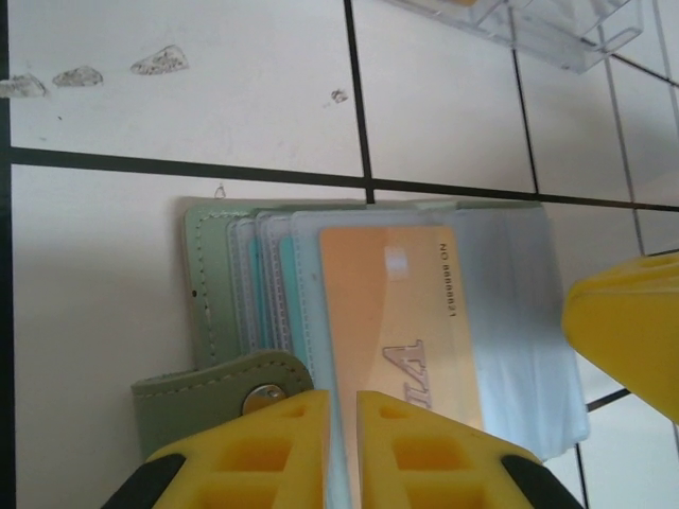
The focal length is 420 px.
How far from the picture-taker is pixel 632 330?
100 mm

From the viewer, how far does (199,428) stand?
86 millimetres

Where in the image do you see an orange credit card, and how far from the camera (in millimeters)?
[398,319], 127 millimeters

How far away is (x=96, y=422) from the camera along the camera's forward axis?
9.2 centimetres

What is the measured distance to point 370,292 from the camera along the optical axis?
0.123 m

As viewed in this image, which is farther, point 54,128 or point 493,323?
point 493,323

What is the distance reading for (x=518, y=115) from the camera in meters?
0.199

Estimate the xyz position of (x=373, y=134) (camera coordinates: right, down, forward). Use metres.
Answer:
(0.013, -0.043, 0.148)

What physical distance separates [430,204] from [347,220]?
0.046m

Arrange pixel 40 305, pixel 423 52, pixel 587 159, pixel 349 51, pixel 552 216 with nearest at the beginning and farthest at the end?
pixel 40 305 < pixel 349 51 < pixel 423 52 < pixel 552 216 < pixel 587 159

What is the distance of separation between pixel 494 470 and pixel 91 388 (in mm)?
84

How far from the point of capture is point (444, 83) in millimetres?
173

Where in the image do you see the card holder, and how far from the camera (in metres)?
(218, 287), 0.107 metres

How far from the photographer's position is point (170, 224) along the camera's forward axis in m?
0.107

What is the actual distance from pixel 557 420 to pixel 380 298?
107mm

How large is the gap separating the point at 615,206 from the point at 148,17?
0.817 feet

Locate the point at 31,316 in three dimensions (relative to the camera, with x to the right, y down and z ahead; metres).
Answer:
(-0.066, 0.013, 0.089)

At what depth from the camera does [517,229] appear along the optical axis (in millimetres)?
173

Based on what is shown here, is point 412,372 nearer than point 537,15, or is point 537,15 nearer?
point 412,372
